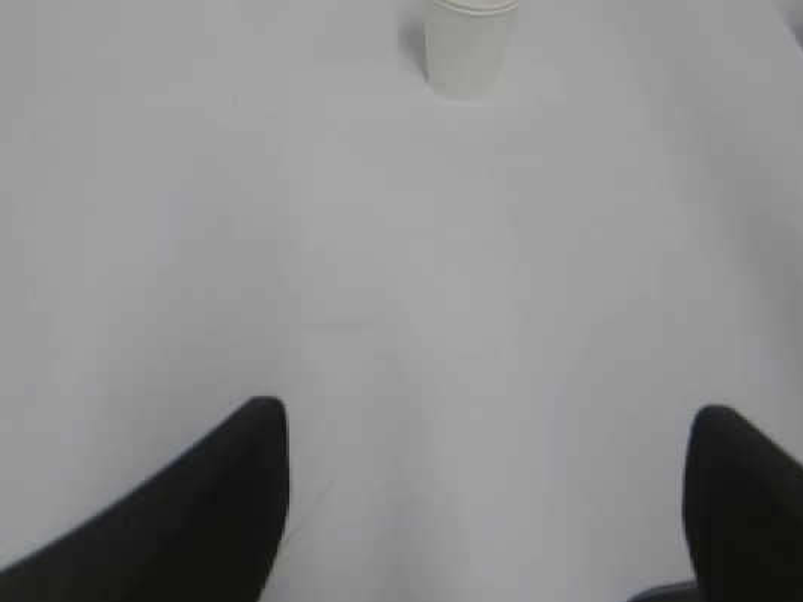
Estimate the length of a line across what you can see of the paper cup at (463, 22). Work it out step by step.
Physical span: about 5.9 cm
Edge pixels: (425, 22), (512, 22)
Span in the image = 512 - 425 = 87 px
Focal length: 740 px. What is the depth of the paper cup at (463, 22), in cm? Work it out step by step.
Distance = focal length * physical span / span in the image = 740 * 5.9 / 87 = 50.2 cm
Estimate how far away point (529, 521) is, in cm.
34.5
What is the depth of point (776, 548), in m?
0.093
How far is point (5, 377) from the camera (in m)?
0.363
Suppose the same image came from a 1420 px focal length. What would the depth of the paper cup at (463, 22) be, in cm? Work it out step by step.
Distance = focal length * physical span / span in the image = 1420 * 5.9 / 87 = 96.3 cm
